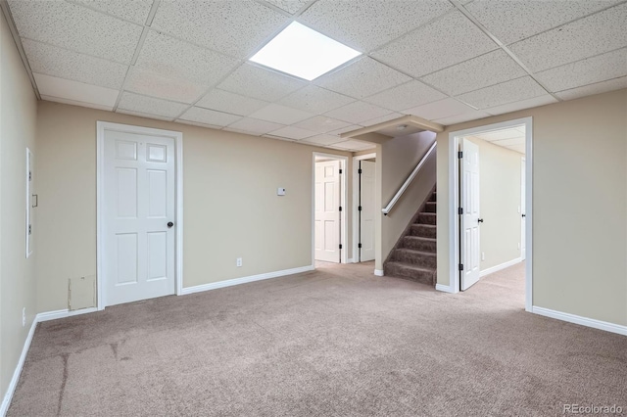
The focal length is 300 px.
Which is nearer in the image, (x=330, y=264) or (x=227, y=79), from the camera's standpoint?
(x=227, y=79)

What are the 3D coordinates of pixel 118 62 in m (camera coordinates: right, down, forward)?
(-1.44, -1.08, 2.23)

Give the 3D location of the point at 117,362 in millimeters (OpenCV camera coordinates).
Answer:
(-1446, 1136, 2236)

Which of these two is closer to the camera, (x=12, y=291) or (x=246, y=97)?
(x=12, y=291)

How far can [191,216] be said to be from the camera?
4043 mm

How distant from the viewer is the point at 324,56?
2223mm

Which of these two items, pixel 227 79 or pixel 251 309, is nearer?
pixel 227 79

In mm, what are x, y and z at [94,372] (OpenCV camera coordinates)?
(-1513, 1134, 2100)

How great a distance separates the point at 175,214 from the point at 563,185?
4406 mm

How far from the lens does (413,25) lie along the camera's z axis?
1781 mm

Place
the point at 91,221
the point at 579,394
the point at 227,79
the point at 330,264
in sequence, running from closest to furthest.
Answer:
the point at 579,394 < the point at 227,79 < the point at 91,221 < the point at 330,264

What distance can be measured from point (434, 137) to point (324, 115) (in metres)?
3.54

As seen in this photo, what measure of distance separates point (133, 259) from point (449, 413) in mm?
3572

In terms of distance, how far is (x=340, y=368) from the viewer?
213 centimetres

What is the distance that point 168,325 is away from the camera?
2936 millimetres

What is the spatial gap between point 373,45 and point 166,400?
2558mm

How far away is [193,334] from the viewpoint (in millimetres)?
2723

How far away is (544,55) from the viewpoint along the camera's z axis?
210cm

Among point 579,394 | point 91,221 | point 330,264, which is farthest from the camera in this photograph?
point 330,264

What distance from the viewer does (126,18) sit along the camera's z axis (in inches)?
67.5

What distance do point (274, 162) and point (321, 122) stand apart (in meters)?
1.29

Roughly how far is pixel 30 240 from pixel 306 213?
3.51 meters

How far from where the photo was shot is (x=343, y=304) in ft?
11.5
